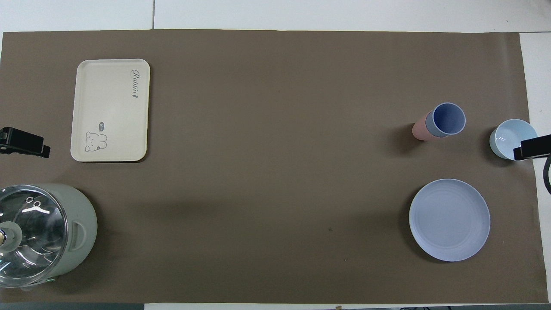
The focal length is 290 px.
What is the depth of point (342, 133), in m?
0.871
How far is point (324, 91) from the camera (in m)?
0.883
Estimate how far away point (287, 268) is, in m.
0.820
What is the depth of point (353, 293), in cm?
81.5
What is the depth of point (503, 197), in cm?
84.3
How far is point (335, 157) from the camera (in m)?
0.854
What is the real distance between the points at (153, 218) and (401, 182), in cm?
71.5
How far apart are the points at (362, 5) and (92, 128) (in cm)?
89.8
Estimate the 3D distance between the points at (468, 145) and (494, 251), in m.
0.303
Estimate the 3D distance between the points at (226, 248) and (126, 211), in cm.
30.4
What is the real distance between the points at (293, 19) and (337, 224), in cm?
63.3
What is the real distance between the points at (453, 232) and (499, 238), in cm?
13.7
